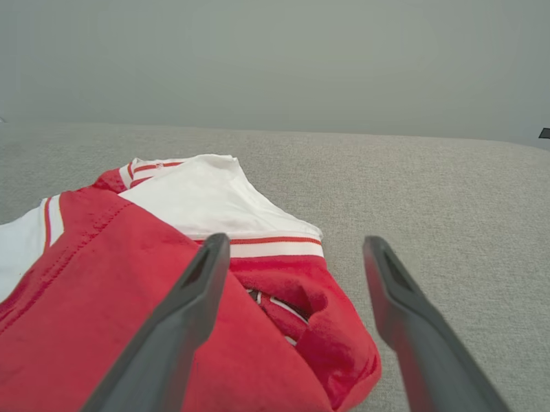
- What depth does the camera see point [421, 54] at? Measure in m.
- 0.534 m
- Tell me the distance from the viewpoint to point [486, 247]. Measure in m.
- 0.264 m
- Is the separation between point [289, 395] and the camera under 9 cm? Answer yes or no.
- no
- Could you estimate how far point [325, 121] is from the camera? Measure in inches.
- 25.1 in
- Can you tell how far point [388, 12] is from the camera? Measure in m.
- 0.506 m
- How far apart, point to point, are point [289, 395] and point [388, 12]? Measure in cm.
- 54.6 cm
